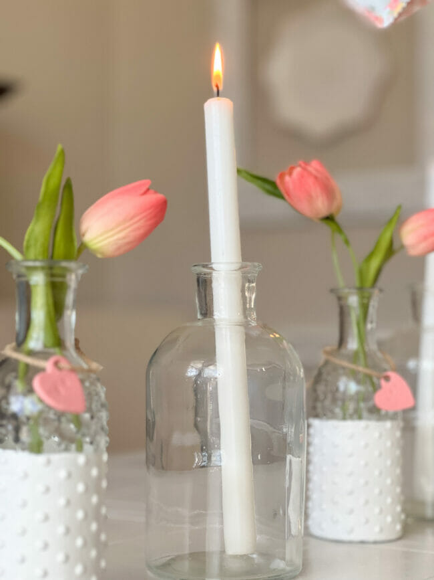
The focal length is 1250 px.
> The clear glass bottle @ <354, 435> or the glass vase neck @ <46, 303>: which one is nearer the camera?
The glass vase neck is closer to the camera.
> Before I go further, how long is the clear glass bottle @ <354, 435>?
Maybe 15.2 cm.
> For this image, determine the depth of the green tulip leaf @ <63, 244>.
That's 57.8 cm.
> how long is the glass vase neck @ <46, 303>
around 4.0 cm
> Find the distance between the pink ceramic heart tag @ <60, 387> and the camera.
It's roughly 53.8 cm from the lens.
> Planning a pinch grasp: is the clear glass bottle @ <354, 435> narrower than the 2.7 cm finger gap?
Nope.
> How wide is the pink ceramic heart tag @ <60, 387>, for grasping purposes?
Looks like 2.4 cm.
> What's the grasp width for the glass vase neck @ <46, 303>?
2.6 cm, roughly.
